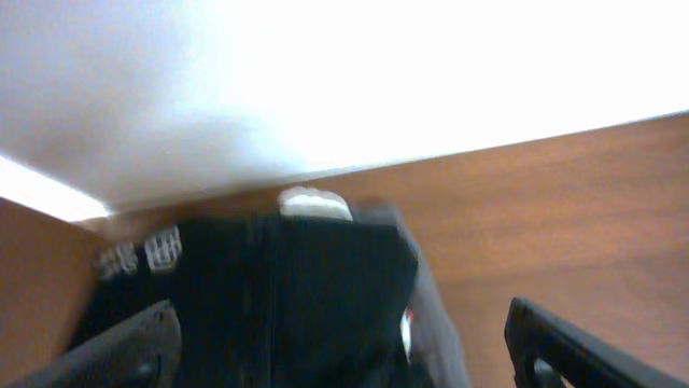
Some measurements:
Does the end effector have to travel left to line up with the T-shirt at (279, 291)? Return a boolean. True
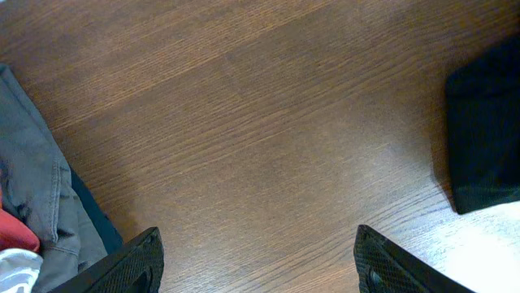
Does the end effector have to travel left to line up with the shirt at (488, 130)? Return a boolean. False
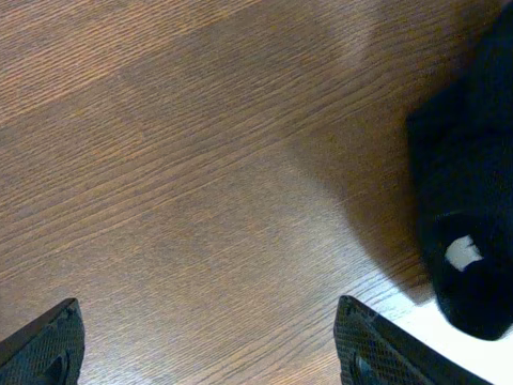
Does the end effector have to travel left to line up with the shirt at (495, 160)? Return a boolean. False
